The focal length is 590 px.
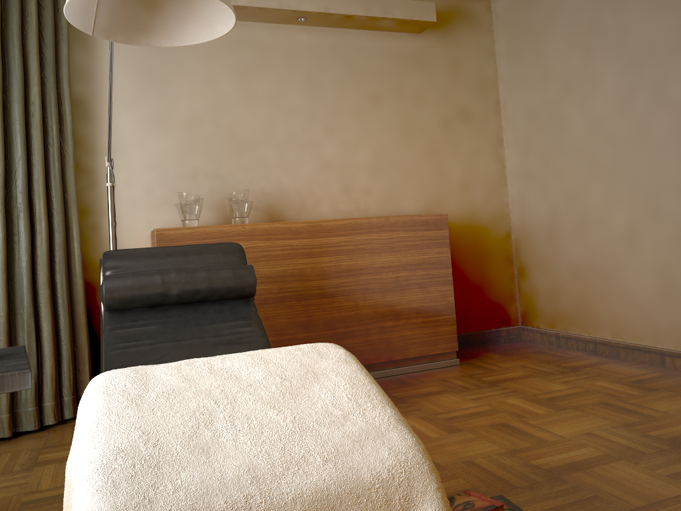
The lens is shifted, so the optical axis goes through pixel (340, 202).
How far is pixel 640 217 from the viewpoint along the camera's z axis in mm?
3178

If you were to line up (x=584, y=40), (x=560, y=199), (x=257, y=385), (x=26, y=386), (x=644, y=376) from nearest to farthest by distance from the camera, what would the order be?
(x=257, y=385) → (x=26, y=386) → (x=644, y=376) → (x=584, y=40) → (x=560, y=199)

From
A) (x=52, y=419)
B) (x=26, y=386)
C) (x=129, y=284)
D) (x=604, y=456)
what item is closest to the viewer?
(x=26, y=386)

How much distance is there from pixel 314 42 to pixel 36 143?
1.78m

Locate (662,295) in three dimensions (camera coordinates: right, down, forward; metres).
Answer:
(1.68, 0.49, 3.07)

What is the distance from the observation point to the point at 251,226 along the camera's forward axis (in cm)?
308

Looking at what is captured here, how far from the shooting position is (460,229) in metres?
4.05

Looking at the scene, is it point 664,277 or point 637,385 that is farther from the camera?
point 664,277

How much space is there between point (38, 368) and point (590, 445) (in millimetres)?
2385

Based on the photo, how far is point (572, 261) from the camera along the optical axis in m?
3.66

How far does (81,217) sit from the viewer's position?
10.5ft

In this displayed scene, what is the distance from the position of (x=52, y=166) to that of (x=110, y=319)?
112 centimetres

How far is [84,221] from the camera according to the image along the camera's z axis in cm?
321

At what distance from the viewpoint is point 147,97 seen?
3.38 metres

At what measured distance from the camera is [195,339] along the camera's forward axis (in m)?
2.10

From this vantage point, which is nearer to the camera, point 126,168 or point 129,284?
point 129,284

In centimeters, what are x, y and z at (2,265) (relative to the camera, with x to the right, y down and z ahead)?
(-150, 28, 261)

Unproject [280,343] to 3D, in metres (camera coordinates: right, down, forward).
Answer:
(-0.32, 0.74, 3.08)

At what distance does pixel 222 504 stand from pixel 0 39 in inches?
101

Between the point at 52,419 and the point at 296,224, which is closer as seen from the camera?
the point at 52,419

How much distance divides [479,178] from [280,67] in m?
1.59

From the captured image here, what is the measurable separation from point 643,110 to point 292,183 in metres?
2.02

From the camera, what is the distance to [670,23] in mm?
2962
